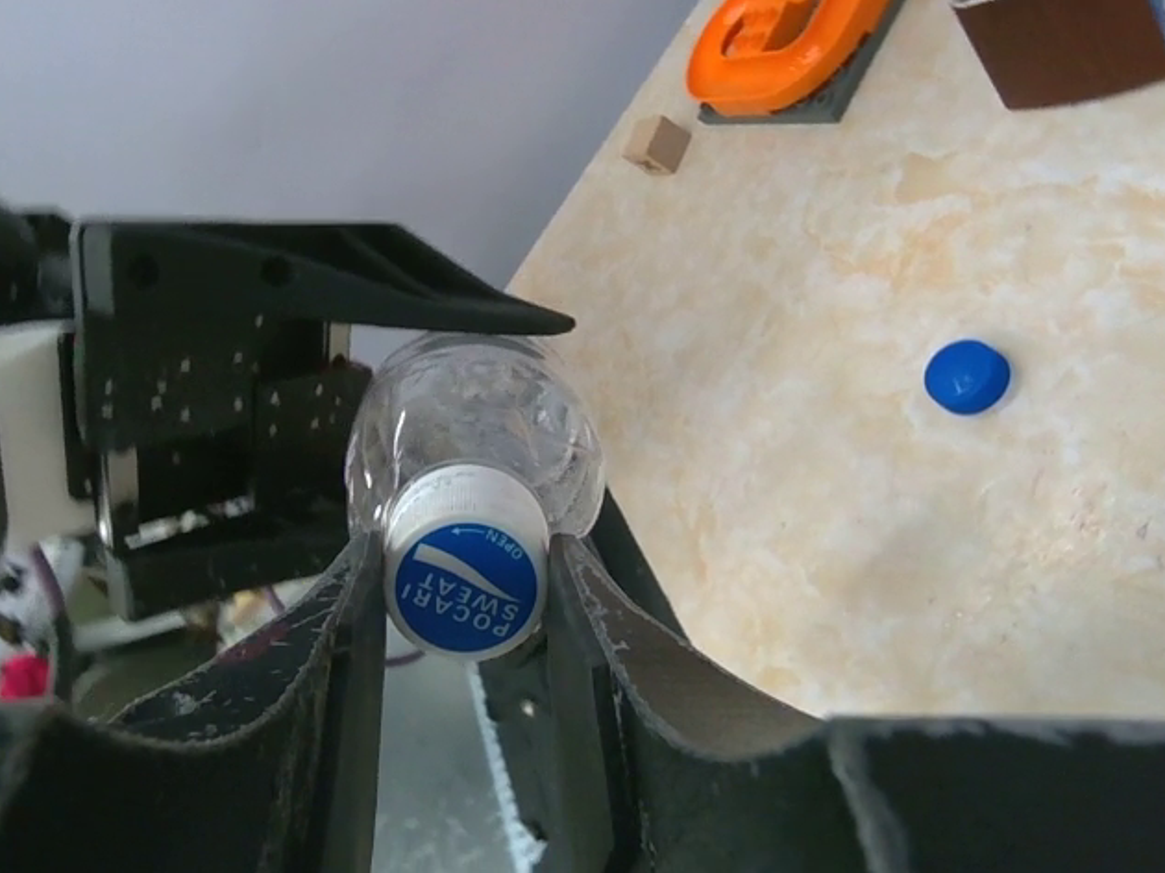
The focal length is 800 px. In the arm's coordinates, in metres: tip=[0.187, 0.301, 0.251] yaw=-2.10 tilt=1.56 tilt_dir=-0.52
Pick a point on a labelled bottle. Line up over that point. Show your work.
Labelled bottle: pixel (463, 502)
Spot straight below the gripper: (1066, 779)
Error right in the image: about 0.018 m (measured parallel to the ground, though from here the point appears left of the landing spot)
Error up in the image: about -0.005 m (measured parallel to the ground, though from here the point appears above the landing spot)
Image right, in the arm's axes = (cos(yaw), sin(yaw)) = (cos(-2.10), sin(-2.10)) = (-0.505, -0.863)
Image up, in the arm's axes = (-sin(yaw), cos(yaw)) = (0.863, -0.505)
Move = error right * image right + error up * image up = 0.018 * (-0.505, -0.863) + (-0.005) * (0.863, -0.505) = (-0.013, -0.013) m
Goal = tip + move = (0.187, 0.301) + (-0.013, -0.013) = (0.174, 0.288) m
Length of the move = sqrt((-0.013)^2 + (-0.013)^2) = 0.018 m
Lined up before the move (within 0.02 m)? 0.018 < 0.02, so yes
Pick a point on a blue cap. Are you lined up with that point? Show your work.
Blue cap: pixel (969, 370)
Spot straight below the gripper: (1066, 779)
Error right in the image: about 0.036 m (measured parallel to the ground, though from here the point appears left of the landing spot)
Error up in the image: about 0.148 m
Image right, in the arm's axes = (cos(yaw), sin(yaw)) = (cos(-2.10), sin(-2.10)) = (-0.505, -0.863)
Image up, in the arm's axes = (-sin(yaw), cos(yaw)) = (0.863, -0.505)
Move = error right * image right + error up * image up = 0.036 * (-0.505, -0.863) + 0.148 * (0.863, -0.505) = (0.110, -0.106) m
Goal = tip + move = (0.187, 0.301) + (0.110, -0.106) = (0.297, 0.195) m
Length of the move = sqrt(0.110^2 + (-0.106)^2) = 0.153 m
Lined up (within 0.02 m)? 0.153 >= 0.02, so no
